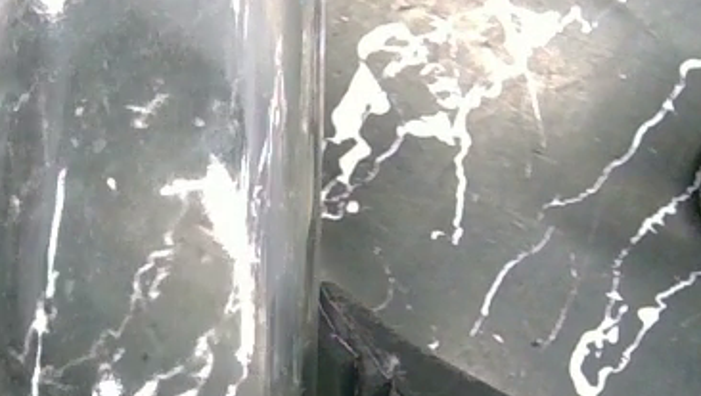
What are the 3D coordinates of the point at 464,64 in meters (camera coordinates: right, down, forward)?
(0.042, -0.052, 0.341)

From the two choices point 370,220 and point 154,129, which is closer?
point 154,129

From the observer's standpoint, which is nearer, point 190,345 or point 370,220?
point 190,345

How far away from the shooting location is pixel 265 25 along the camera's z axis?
0.120 meters

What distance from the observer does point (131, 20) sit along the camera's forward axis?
0.368 ft

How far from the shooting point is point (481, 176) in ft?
1.140

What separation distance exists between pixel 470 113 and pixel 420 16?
0.142ft

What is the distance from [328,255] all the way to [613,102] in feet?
0.407

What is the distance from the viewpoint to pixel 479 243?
0.351m

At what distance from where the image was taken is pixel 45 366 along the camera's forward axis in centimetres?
10.1

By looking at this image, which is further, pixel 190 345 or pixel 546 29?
pixel 546 29

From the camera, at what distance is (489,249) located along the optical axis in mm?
352

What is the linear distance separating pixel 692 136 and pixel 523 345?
102 mm

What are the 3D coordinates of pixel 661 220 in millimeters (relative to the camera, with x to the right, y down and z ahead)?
(117, 9, 352)

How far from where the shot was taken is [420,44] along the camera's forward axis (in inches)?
13.36

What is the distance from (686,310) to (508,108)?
106 mm

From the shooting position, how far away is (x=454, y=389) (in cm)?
9.7

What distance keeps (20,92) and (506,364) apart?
28.5 cm

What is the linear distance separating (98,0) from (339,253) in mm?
246

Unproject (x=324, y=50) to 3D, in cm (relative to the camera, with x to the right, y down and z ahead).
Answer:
(-1.2, -5.9, 33.8)

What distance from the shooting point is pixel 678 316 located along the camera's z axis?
1.173ft
